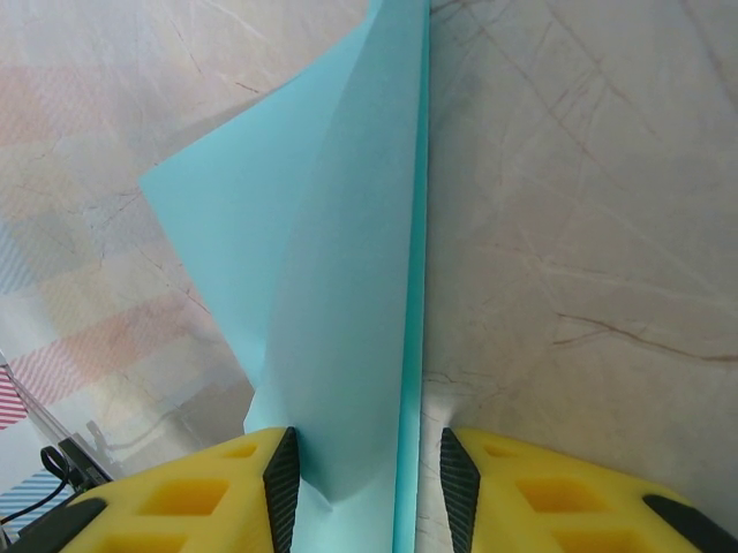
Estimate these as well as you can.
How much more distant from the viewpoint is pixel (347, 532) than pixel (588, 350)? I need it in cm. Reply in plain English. 4.2 centimeters behind.
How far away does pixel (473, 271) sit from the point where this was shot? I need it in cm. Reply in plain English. Roughly 7.2 centimeters from the viewpoint.
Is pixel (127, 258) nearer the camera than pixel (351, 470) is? no
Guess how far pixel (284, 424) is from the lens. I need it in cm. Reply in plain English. 10.1 centimeters, roughly.
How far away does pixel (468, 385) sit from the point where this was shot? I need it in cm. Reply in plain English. Somewhere near 8.3 centimeters.
